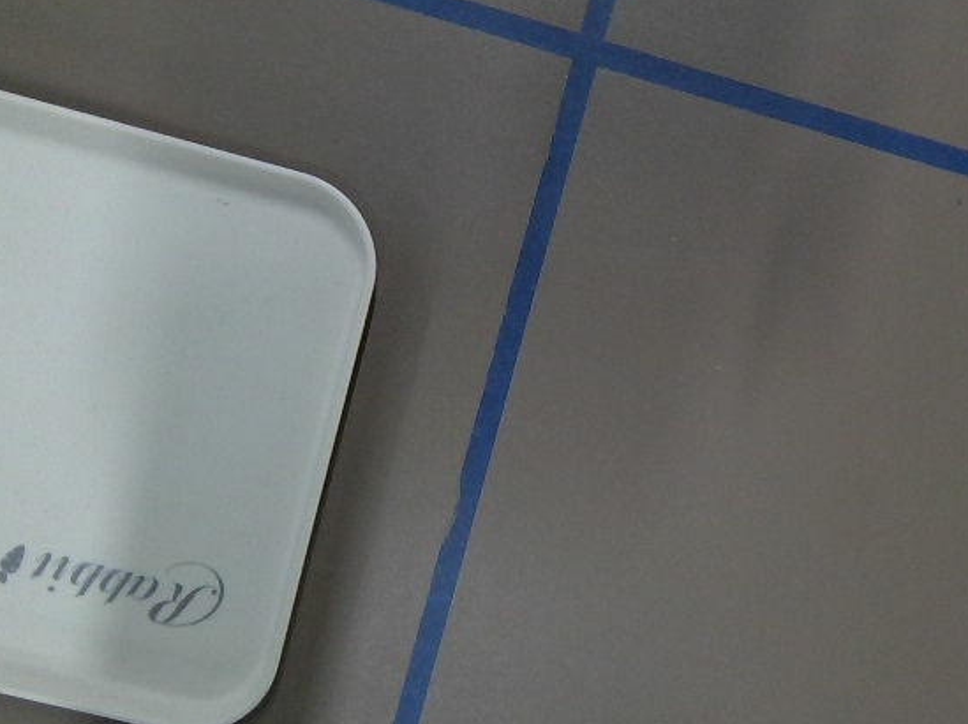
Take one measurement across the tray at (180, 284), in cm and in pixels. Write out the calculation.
True size: about 23.0 cm
Edges: (64, 705), (192, 143)
Size in pixels = sqrt((192 - 64)^2 + (705 - 143)^2) = 576 px
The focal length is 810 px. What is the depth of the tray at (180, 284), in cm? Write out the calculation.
Depth = focal length * true size / size in pixels = 810 * 23.0 / 576 = 32.3 cm
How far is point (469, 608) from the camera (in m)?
0.339
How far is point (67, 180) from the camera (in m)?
0.321
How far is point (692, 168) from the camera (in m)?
0.343
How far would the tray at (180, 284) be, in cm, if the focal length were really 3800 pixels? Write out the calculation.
Depth = focal length * true size / size in pixels = 3800 * 23.0 / 576 = 151.7 cm
